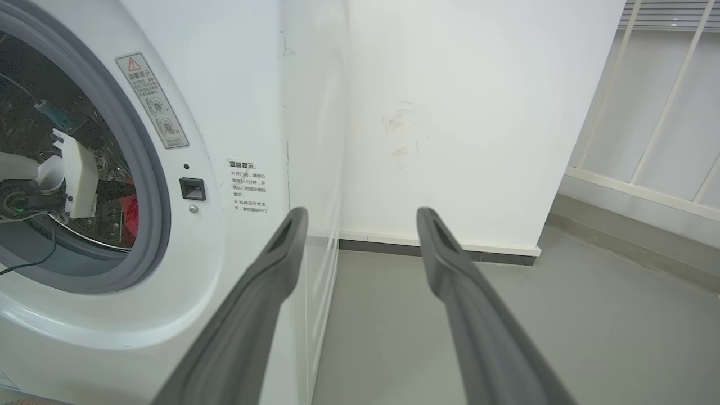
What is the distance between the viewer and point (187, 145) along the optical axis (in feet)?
0.824

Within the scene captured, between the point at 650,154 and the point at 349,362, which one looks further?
the point at 650,154

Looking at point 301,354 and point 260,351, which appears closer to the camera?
point 260,351

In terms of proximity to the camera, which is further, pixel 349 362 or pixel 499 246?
pixel 499 246

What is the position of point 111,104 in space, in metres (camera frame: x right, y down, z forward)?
(-0.219, -0.083, 0.238)

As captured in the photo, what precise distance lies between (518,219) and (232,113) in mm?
961

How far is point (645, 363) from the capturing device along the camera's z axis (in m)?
0.646

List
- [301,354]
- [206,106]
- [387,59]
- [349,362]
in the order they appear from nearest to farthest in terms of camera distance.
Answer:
[206,106], [301,354], [349,362], [387,59]

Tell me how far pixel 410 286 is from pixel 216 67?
804mm

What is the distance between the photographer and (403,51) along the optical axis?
745 mm

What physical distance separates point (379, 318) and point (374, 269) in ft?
0.664

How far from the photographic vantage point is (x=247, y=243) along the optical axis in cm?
26.9

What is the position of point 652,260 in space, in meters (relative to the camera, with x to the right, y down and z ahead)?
(1.130, 0.241, 1.012)

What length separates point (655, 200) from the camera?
113.8cm

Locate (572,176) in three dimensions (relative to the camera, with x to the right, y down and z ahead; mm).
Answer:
(1010, -104, 1287)

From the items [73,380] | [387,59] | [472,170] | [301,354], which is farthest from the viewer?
[472,170]

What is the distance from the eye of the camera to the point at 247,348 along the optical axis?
0.211 ft

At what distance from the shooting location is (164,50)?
0.200 meters

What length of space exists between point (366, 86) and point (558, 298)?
88.0cm

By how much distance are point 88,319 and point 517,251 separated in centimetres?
110.9

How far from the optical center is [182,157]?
0.843ft

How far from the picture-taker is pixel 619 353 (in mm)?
674

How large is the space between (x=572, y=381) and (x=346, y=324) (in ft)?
1.753
